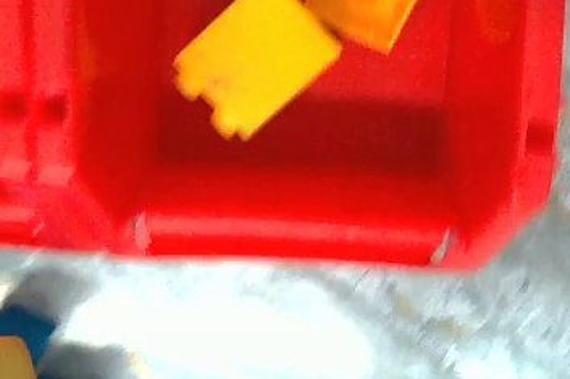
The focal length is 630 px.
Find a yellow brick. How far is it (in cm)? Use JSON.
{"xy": [265, 49], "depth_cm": 18.4}
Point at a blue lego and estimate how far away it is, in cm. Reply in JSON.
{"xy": [10, 320], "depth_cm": 23.0}
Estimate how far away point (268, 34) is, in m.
0.18
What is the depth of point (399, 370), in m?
0.25
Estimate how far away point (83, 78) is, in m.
0.14
